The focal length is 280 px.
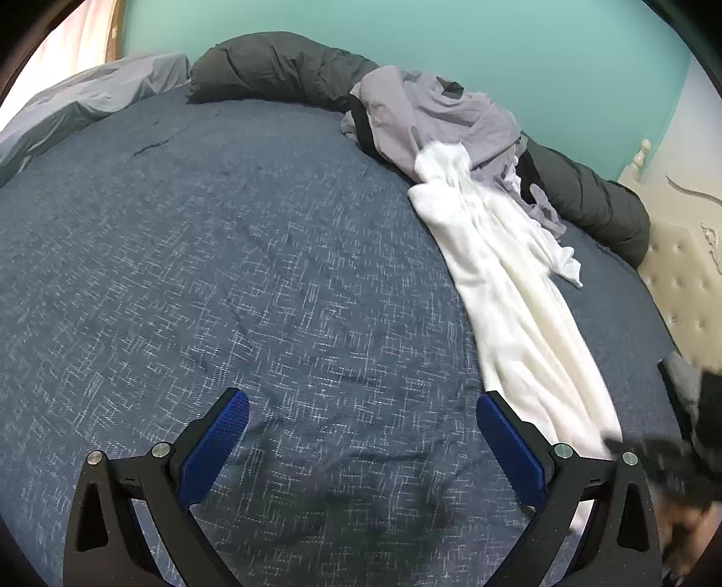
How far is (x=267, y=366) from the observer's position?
172 mm

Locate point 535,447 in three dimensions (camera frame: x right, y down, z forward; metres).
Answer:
(0.056, 0.045, 0.067)

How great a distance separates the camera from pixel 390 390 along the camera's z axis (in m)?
0.190

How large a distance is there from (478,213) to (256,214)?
30.1 centimetres

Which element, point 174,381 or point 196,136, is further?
point 196,136

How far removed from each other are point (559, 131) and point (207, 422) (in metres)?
1.327

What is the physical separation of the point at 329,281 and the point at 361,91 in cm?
48.1

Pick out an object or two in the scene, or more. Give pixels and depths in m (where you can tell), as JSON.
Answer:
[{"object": "grey garment", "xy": [432, 118], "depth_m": 0.466}, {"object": "dark grey rolled duvet", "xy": [280, 67]}, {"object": "light grey pillow", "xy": [81, 99]}, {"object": "cream tufted headboard", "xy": [681, 270]}]

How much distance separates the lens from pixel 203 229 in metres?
0.223

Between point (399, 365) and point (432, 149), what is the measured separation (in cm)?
38.2

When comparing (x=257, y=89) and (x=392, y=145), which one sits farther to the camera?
(x=257, y=89)

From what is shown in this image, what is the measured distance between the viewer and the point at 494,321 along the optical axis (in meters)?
0.242

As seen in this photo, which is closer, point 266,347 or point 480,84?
point 266,347

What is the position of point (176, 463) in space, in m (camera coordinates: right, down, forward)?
(-0.050, 0.043, 0.055)

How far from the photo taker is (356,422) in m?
0.170

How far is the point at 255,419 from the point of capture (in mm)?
149

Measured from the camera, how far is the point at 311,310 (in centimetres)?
20.8

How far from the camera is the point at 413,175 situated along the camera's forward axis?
0.397 meters
